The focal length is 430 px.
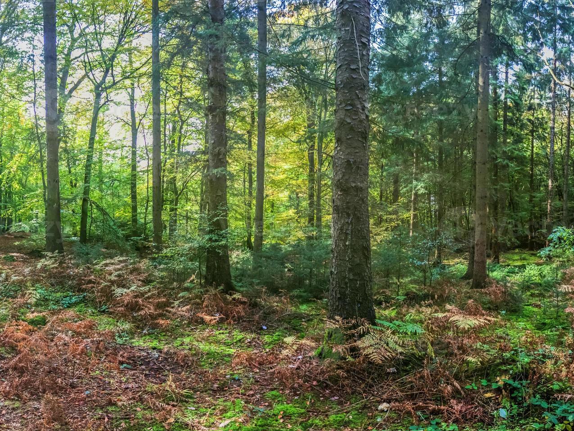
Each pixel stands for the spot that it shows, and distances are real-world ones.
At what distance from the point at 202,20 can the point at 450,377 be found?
7.72 metres

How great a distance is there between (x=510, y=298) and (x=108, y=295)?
828 cm

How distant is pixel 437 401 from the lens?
15.3 feet

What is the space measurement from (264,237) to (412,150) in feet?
23.2

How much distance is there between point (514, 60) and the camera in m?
12.3

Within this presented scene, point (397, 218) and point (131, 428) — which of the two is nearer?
point (131, 428)

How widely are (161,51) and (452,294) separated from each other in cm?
1176

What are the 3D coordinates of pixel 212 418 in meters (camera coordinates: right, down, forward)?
(-0.76, 2.03, 4.29)

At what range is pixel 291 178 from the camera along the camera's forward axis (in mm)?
21072

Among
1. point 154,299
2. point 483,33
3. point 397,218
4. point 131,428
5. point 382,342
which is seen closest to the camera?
point 131,428

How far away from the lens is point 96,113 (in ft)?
57.7

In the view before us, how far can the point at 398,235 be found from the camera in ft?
35.9

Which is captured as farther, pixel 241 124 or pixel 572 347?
pixel 241 124

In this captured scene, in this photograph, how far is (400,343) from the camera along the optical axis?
555cm

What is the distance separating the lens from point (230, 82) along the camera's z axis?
391 inches

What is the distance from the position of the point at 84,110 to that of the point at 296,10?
510 inches

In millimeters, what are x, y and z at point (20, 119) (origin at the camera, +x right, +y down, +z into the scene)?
(-15776, -5711, 23353)

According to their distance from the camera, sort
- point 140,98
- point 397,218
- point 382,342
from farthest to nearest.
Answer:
1. point 140,98
2. point 397,218
3. point 382,342

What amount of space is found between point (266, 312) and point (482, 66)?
26.0ft

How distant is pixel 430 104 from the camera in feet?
34.7

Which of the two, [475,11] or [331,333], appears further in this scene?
[475,11]

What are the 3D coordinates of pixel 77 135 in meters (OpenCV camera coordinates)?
(-11.94, -4.58, 23.04)

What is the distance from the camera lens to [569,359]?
5402mm
